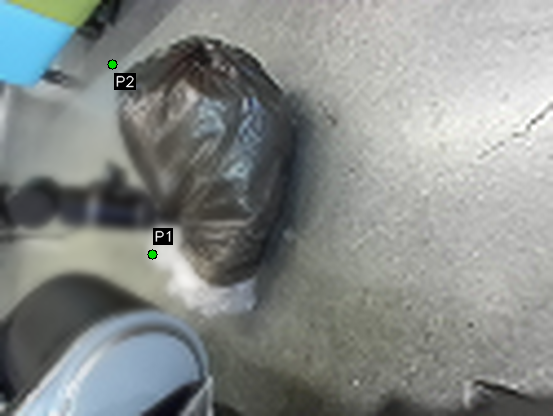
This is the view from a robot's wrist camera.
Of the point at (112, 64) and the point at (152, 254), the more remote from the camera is the point at (112, 64).
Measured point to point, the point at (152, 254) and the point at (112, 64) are 88.7 centimetres apart.
